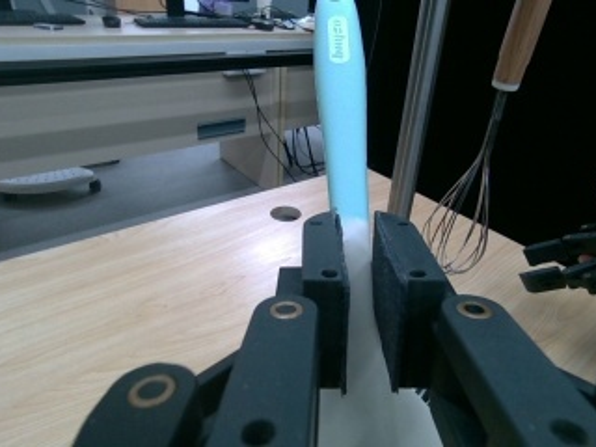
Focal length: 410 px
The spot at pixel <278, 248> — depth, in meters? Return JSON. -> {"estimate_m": 0.562}
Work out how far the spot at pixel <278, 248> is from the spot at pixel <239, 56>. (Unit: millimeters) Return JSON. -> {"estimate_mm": 894}
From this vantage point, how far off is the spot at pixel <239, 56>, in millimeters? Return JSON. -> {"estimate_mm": 1251}
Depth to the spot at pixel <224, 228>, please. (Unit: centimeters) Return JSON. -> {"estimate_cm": 60.4}
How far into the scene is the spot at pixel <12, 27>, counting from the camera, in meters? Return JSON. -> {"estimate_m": 1.268}
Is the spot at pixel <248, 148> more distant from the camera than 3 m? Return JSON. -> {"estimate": false}
